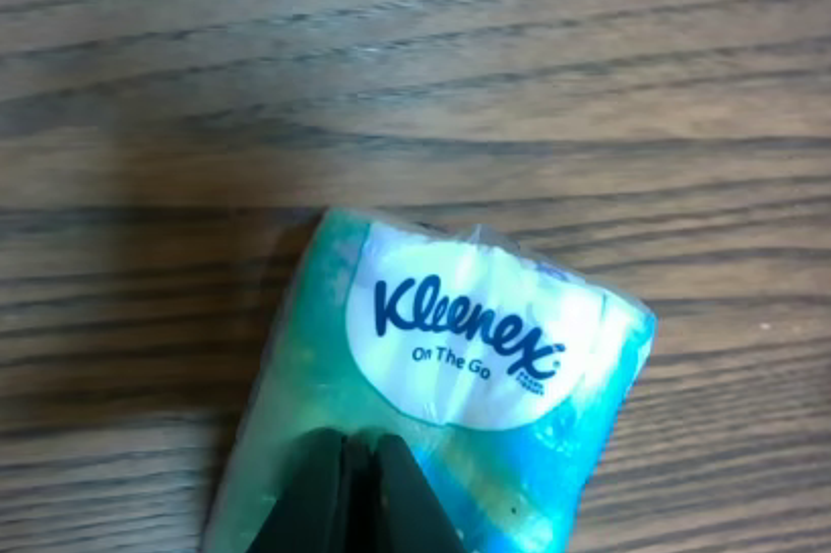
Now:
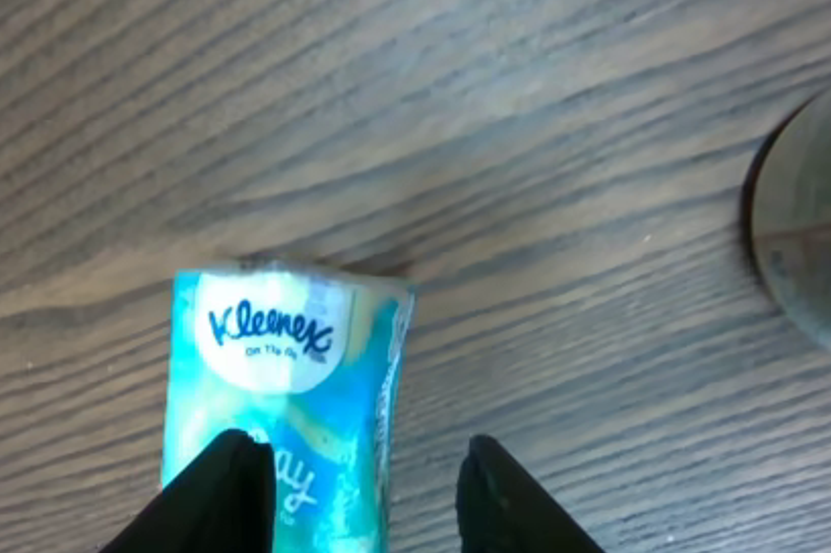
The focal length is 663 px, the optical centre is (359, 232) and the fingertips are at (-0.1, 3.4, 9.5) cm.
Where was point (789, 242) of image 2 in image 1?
out of view
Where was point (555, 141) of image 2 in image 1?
[718, 185]
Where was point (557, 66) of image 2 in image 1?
[750, 96]
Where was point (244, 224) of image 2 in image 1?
[302, 160]
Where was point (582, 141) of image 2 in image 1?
[745, 195]
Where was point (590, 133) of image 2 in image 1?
[756, 188]
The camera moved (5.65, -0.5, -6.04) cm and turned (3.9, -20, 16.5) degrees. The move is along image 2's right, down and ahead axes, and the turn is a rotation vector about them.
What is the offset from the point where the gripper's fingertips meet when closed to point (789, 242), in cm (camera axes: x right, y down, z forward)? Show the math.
Match in image 1: out of view, so can't triangulate
Depth by eye ≈ 12.9 cm
Right of the camera = (x - centre x) * depth / focal length = (789 - 359) * 12.9 / 663 = 8.4 cm
Down from the camera = (y - centre y) * depth / focal length = (242 - 232) * 12.9 / 663 = 0.2 cm
Offset = (right, down, depth) - fingertips = (8.4, 0.2, 12.9) - (-0.1, 3.4, 9.5) = (8.5, -3.2, 3.4) cm
Between the fingers? no
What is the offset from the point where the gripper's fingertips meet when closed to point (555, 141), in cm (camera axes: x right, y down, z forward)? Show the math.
Match in image 1: (718, 185)
Lens distortion: small
Without the rotation = (718, 185) rotated by (-3.9, 20, -16.5) degrees = (1062, 52)
Disparity in x = 1062 - 555 = 507 px
Pixels from centre = 1062 - 359 = 703 px
Depth = (focal length * move right - pixels from centre * move ahead) / disparity = (663 * 5.65 - 703 * (-6.04)) / 507 = (3745.95 - (-4246.12)) / 507 = 7992.07 / 507 = 15.8 cm
Right of the camera = (x - centre x) * depth / focal length = (555 - 359) * 15.8 / 663 = 4.7 cm
Down from the camera = (y - centre y) * depth / focal length = (141 - 232) * 15.8 / 663 = -2.2 cm
Offset = (right, down, depth) - fingertips = (4.7, -2.2, 15.8) - (-0.1, 3.4, 9.5) = (4.8, -5.6, 6.3) cm
Between the fingers? no
